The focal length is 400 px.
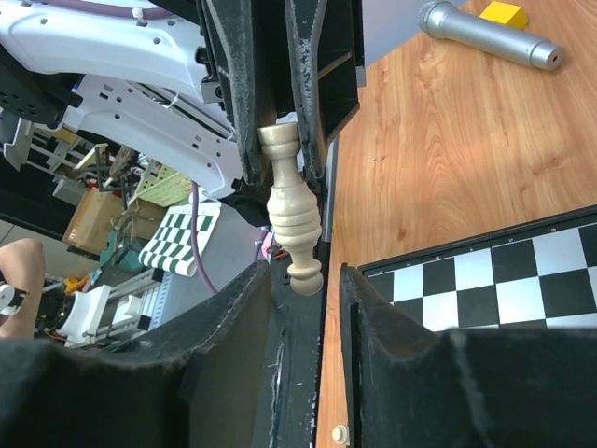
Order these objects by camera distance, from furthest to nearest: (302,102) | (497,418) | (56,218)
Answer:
(56,218)
(302,102)
(497,418)

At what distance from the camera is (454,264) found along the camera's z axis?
0.381 metres

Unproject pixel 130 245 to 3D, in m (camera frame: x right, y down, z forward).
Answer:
(-1.261, 0.157, 3.077)

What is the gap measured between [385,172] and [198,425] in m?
0.504

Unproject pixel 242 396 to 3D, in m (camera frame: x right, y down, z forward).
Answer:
(-0.013, 0.040, 0.093)

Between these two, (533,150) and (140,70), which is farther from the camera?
(533,150)

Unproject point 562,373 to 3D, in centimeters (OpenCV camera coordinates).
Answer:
(2.1, 1.2, 3.1)

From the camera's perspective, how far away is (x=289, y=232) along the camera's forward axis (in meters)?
0.129

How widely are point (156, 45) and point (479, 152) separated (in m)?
0.342

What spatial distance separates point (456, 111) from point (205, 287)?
53.0 cm

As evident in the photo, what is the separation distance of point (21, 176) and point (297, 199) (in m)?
4.827

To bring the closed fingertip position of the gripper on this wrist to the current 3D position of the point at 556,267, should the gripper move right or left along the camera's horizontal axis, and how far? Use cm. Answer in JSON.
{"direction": "right", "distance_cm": 20.6}

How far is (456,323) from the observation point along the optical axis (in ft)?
1.161

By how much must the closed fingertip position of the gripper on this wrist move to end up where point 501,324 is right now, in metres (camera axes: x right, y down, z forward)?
(0.167, 0.067, 0.175)

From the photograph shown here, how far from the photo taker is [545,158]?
0.377 m

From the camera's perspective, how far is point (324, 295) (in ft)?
1.730

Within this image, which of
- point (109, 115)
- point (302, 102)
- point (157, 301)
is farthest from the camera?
point (157, 301)

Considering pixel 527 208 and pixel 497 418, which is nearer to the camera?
pixel 497 418

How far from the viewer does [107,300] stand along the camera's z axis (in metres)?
1.082

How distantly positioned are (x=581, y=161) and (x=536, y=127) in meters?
0.066

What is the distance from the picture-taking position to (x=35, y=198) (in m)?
4.116

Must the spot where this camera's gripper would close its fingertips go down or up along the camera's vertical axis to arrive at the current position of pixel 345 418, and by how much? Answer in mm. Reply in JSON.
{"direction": "down", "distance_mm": 189}

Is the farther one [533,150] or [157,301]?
[157,301]

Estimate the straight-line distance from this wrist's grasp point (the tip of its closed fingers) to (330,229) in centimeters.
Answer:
42.6

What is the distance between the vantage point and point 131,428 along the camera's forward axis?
0.047 meters

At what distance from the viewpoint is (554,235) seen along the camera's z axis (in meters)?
0.322

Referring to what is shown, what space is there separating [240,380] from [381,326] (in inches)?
1.33
